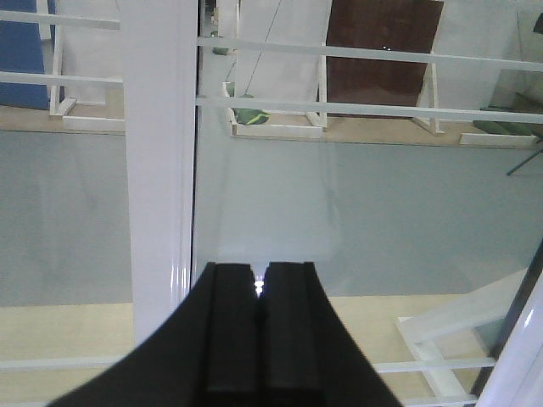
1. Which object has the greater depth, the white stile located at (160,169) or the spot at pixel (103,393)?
I think the white stile located at (160,169).
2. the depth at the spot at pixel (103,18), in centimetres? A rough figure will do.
About 44 cm.
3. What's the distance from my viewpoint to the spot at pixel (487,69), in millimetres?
About 527 mm.
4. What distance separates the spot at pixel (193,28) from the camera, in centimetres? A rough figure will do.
Close to 44 cm.
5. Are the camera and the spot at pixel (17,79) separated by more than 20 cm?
Yes.
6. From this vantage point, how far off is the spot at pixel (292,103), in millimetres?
Close to 511 mm.
